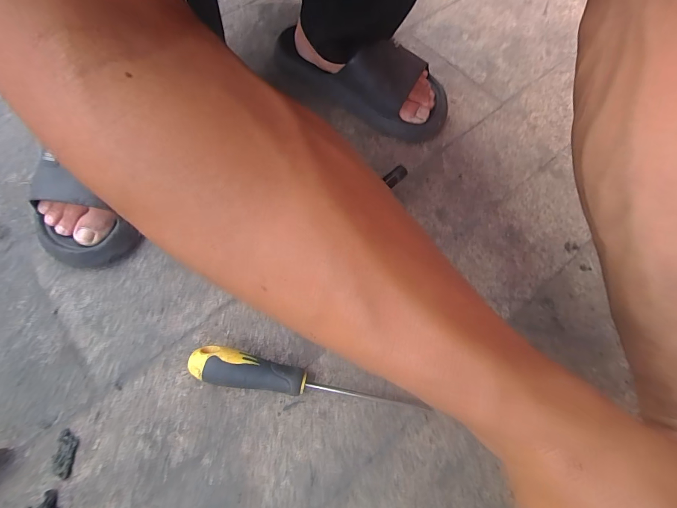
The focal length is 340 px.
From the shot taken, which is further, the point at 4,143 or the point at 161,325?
the point at 4,143

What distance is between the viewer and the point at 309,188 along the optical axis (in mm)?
115

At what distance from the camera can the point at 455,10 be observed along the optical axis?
547 millimetres

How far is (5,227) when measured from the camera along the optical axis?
38.1 cm

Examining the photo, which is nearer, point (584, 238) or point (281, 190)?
point (281, 190)

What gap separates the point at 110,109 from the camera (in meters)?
0.102

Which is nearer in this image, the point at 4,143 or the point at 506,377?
the point at 506,377

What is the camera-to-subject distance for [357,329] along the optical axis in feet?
0.400

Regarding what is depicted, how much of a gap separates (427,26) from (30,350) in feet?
2.181

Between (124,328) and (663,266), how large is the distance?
421 mm

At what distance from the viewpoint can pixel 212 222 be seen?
11.3 centimetres

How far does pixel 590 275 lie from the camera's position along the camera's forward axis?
378 mm

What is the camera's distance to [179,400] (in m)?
0.320

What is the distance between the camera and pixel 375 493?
29.5 centimetres

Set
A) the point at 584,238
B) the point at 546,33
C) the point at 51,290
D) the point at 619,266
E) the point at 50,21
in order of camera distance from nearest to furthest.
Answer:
the point at 50,21 < the point at 619,266 < the point at 51,290 < the point at 584,238 < the point at 546,33

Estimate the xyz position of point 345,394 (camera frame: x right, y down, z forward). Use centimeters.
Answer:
(0.7, 13.6, 32.5)

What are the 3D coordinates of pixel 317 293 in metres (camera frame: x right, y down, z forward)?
(-0.007, 0.014, 0.119)

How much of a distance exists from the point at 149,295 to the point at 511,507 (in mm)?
397

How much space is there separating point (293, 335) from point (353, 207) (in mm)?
254

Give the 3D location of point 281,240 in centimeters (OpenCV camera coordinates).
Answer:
(-1.9, -0.5, 11.4)

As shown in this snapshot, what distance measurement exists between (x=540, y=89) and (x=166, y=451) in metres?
0.630

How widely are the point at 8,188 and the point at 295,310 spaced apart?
1.545 ft

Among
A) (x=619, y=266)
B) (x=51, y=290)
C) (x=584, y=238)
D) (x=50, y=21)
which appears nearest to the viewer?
(x=50, y=21)
